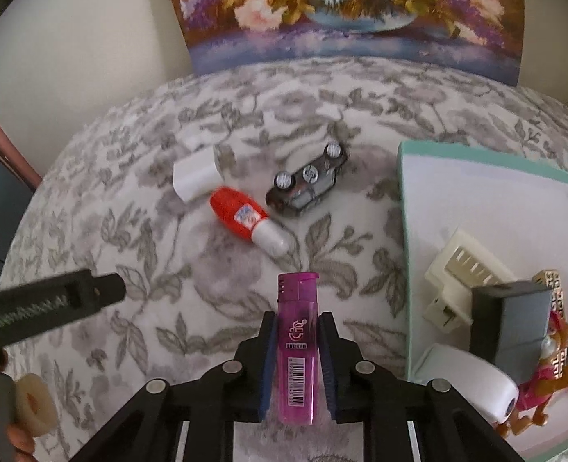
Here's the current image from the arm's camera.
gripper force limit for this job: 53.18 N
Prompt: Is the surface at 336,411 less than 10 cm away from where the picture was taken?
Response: yes

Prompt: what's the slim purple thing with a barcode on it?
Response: it looks like a purple lighter.

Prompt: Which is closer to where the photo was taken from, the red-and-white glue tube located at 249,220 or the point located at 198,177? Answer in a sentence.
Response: The red-and-white glue tube is in front.

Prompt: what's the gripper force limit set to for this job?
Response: the gripper force limit is 53.18 N.

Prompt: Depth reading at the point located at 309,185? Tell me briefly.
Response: Close to 16.8 cm.

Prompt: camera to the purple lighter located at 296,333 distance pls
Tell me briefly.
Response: Close to 11.1 cm.

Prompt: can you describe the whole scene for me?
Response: a leafy grey and white cloth covers the surface, with a few small things lying on it near the dark gripper fingers. on the right there's an open white box with a teal rim holding assorted items. a colorful floral picture sits along the top edge.

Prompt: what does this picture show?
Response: it shows a robot gripper over a patterned cloth with several small objects on it and an open box of items off to the side.

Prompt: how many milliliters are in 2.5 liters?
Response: 2500 milliliters

